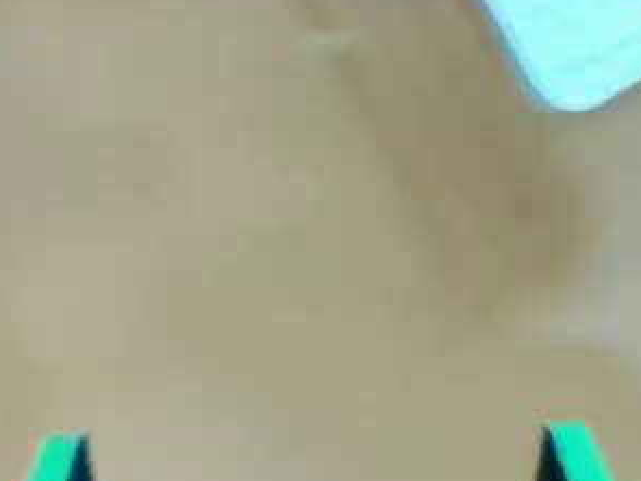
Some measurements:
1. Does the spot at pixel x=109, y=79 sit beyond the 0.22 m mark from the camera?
yes
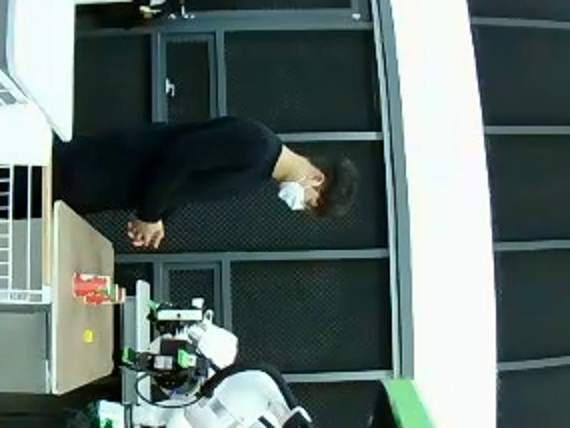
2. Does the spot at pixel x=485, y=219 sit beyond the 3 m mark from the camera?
yes
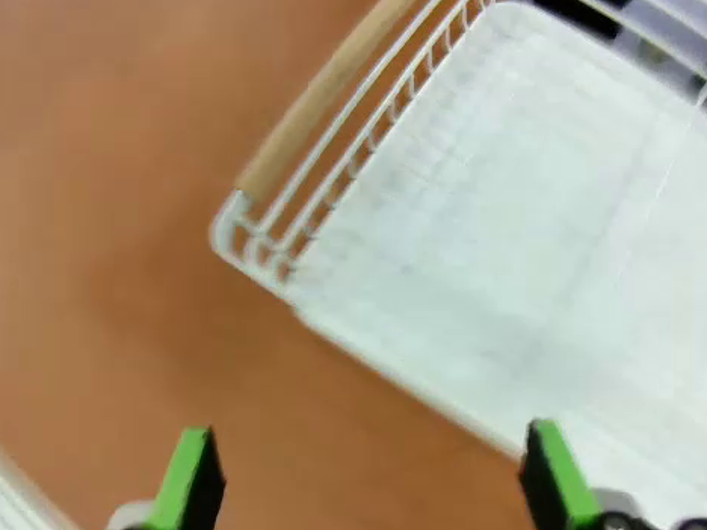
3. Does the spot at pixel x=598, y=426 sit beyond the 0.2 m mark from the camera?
yes
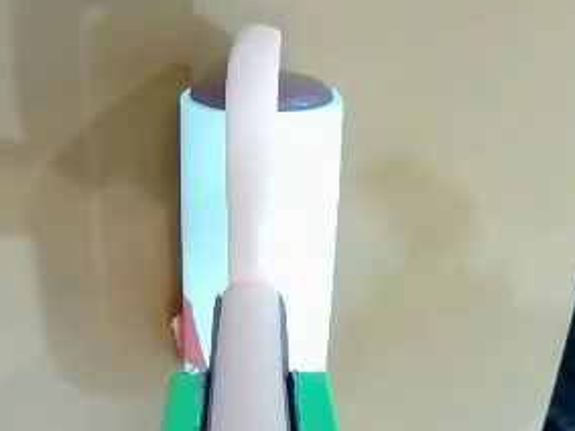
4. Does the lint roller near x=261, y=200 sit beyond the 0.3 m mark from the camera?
no
